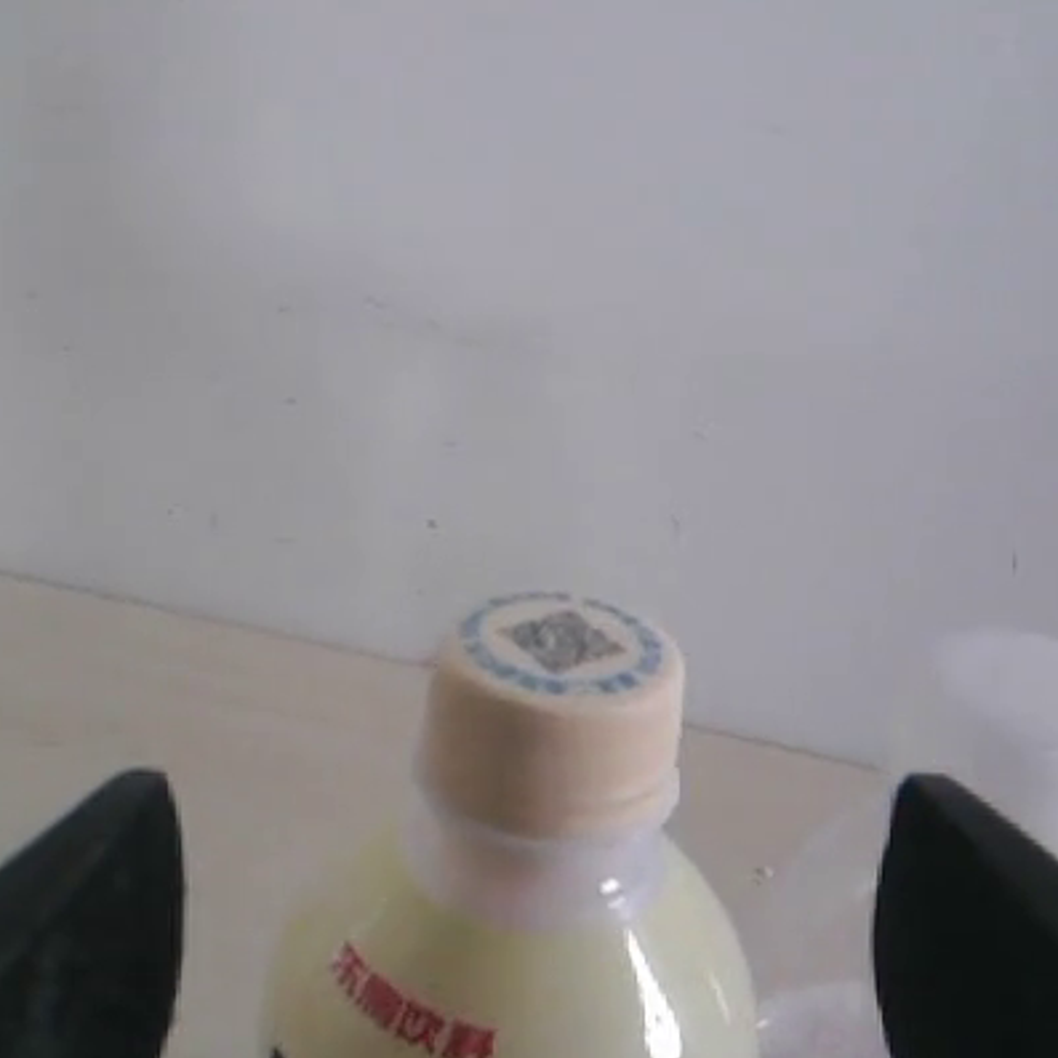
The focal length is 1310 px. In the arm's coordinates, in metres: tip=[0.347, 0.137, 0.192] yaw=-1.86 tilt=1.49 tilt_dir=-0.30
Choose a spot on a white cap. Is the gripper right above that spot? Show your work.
White cap: at (1011, 712)
Where the gripper would land: below the picture
Error right in the picture ≈ 0.203 m
Error up in the picture ≈ 0.334 m
Picture right, in the arm's axes = (cos(yaw), sin(yaw)) = (cos(-1.86), sin(-1.86)) = (-0.285, -0.958)
Picture up, in the arm's axes = (-sin(yaw), cos(yaw)) = (0.958, -0.285)
Move = error right × picture right + error up × picture up = 0.203 × (-0.285, -0.958) + 0.334 × (0.958, -0.285) = (0.262, -0.290) m
Goal = tip + move = (0.347, 0.137) + (0.262, -0.290) = (0.609, -0.153) m
Length of the move = √(0.262² + (-0.290)²) = 0.391 m
Lined up (within 0.02 m)? 0.391 ≥ 0.02, so no
